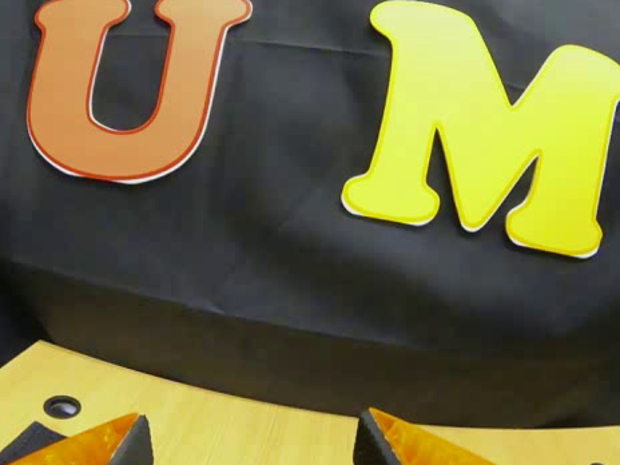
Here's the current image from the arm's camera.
[request] Does the point at 42,22 sit beyond the 200 mm mark from the camera?
[reply] yes
[request] Checking: how far is the point at 461,92 from my camera right now, in mm?
[reply] 455 mm
[request] How far away does the point at 493,317 sit from the point where this was shot, in mm?
[reply] 517 mm
